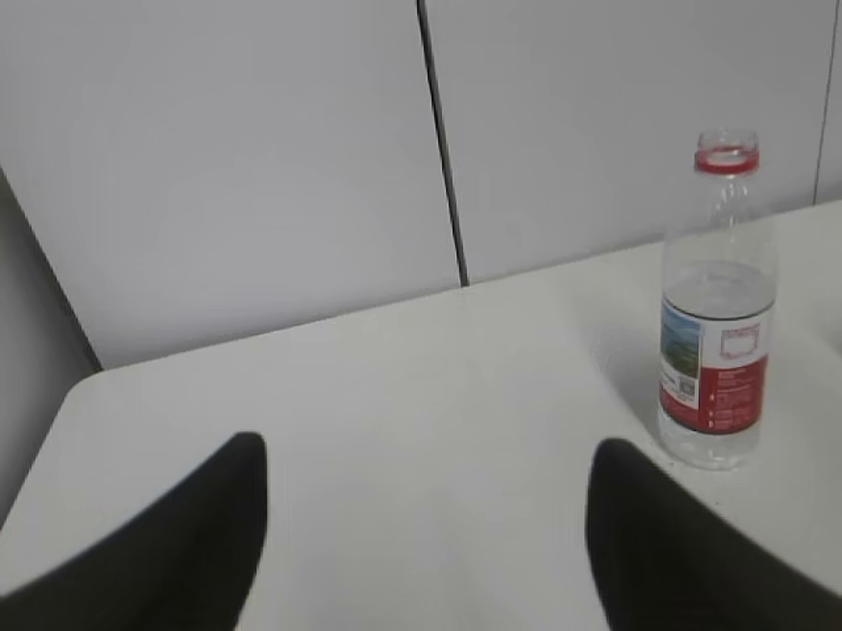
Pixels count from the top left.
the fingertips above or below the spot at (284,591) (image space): Above.
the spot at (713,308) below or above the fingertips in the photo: Above.
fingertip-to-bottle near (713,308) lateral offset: 157 mm to the right.
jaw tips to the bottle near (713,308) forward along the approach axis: 231 mm.
